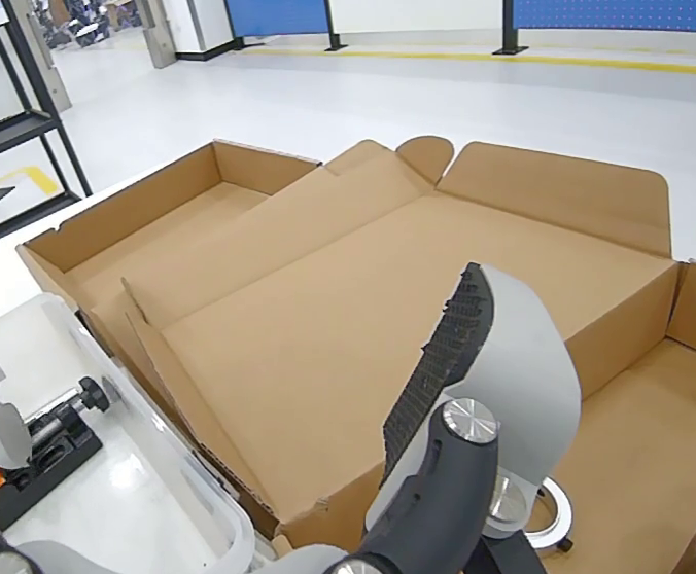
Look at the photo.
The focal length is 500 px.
- what is the distance from camera to the point at column 162, row 213 minus the distance to the point at column 322, row 468
- That's about 0.373 m.
- I'm trying to tell which is farther from the camera, the point at column 24, row 428 or the point at column 499, row 87.
- The point at column 499, row 87 is further.
- Is the point at column 550, row 234 nearer the camera than the point at column 549, row 62, or is it the reverse?
- That would be the point at column 550, row 234.
- camera to the point at column 138, row 45 distance pls
- 4.620 m, roughly.
